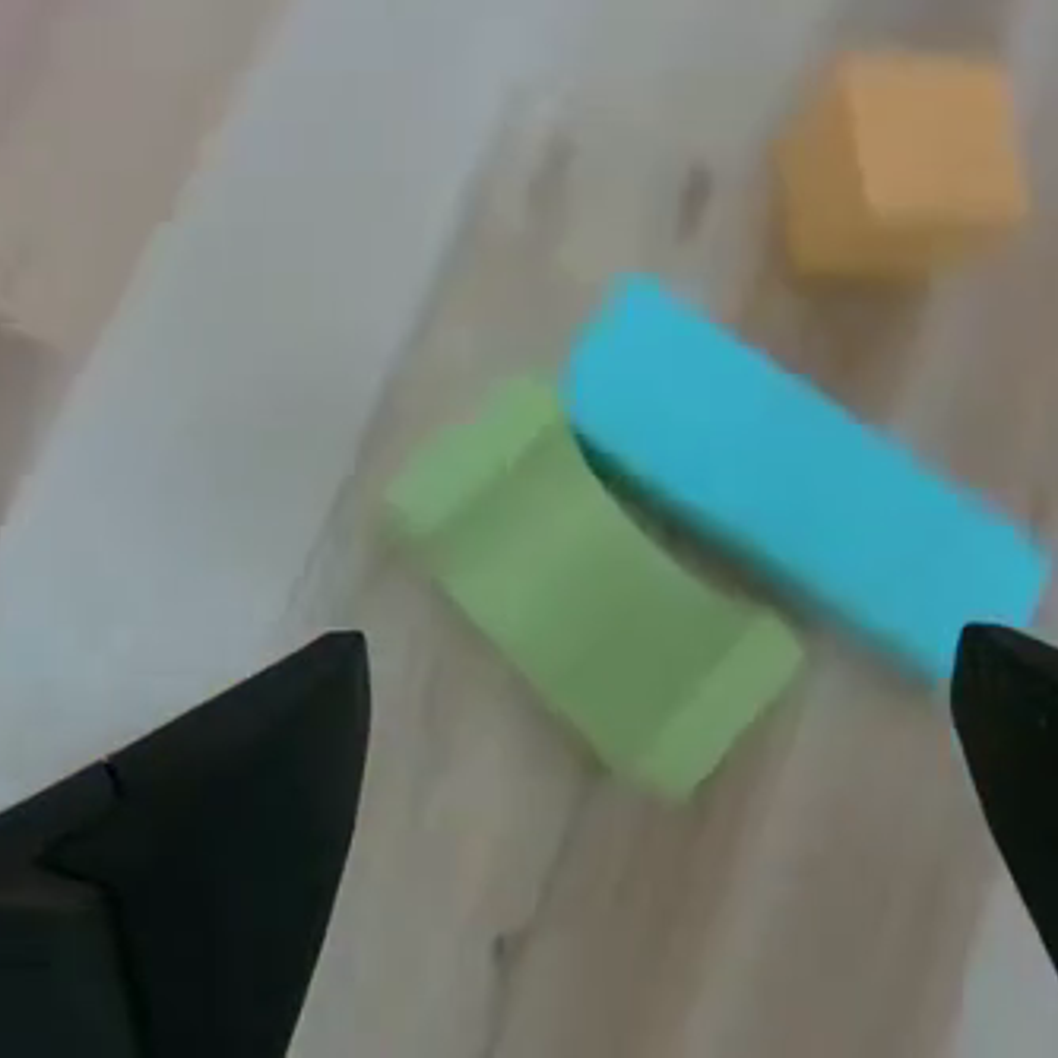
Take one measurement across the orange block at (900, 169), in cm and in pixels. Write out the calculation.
True size ≈ 4.3 cm
Endpoints: (774, 169), (1024, 169)
Size in the image = 1024 - 774 = 250 px
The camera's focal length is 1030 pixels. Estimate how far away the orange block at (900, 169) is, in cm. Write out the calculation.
Distance = focal length * true size / size in the image = 1030 * 4.3 / 250 = 17.7 cm
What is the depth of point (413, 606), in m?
0.168
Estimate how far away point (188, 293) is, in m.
0.168
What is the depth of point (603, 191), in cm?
18.7
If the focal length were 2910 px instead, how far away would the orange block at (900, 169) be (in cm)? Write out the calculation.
Distance = focal length * true size / size in the image = 2910 * 4.3 / 250 = 50.1 cm
